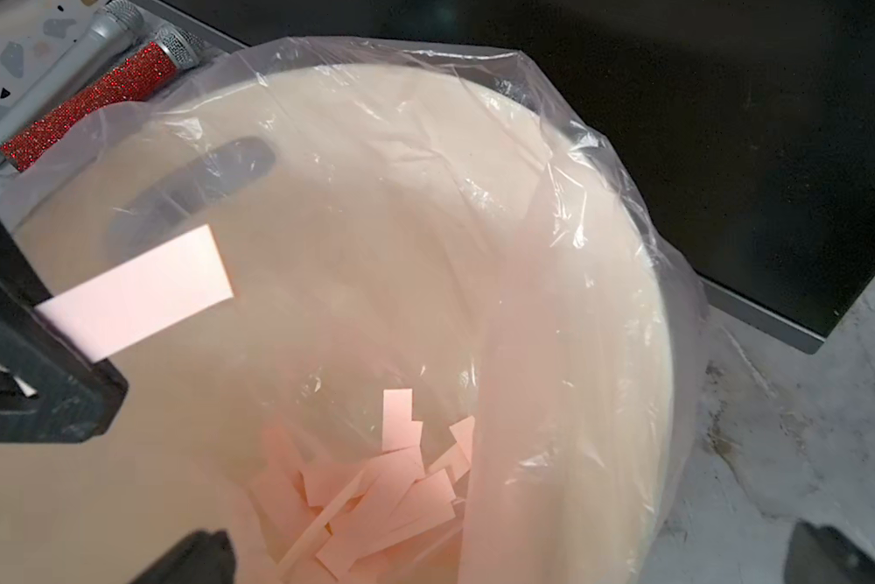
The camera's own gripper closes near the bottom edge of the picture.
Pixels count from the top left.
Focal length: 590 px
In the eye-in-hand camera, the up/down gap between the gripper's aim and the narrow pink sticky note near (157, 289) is 5 millimeters up.
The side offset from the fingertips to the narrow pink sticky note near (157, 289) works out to 95 millimeters to the left.
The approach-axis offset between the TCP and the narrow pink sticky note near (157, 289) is 66 millimeters.
